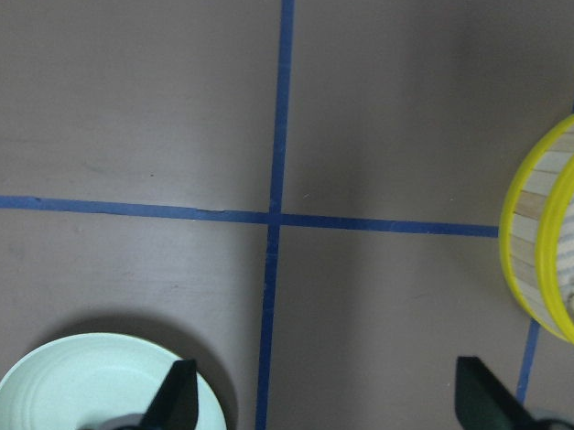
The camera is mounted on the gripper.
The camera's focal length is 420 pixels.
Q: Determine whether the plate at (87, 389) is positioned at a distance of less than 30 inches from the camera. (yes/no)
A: Yes
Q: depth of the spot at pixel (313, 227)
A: 13.9 inches
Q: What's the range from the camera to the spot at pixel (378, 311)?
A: 14.6 inches
